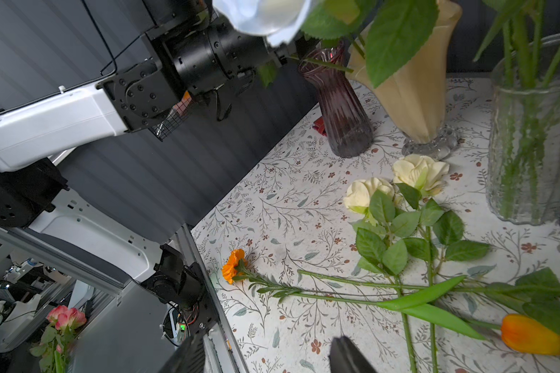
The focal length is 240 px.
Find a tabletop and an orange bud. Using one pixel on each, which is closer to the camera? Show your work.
Tabletop: at (270, 209), depth ~ 62.5 cm
Orange bud: at (531, 335), depth ~ 24.0 cm
Comparison: 24.0 < 62.5
Answer: orange bud
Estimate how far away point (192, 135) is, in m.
0.74
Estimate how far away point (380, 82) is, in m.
0.16
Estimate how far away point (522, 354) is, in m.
0.26
